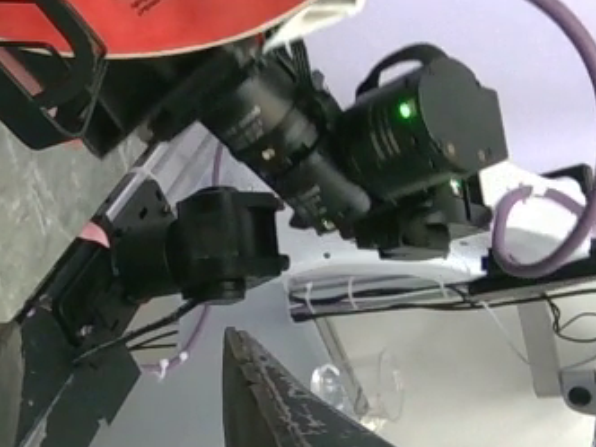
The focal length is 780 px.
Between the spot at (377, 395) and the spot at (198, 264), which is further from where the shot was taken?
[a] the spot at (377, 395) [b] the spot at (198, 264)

[a]

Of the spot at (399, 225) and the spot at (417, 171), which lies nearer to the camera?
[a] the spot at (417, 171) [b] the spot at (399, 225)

[a]

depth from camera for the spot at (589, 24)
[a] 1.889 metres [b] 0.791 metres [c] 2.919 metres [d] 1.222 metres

[b]

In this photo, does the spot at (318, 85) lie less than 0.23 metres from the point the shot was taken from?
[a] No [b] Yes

[a]

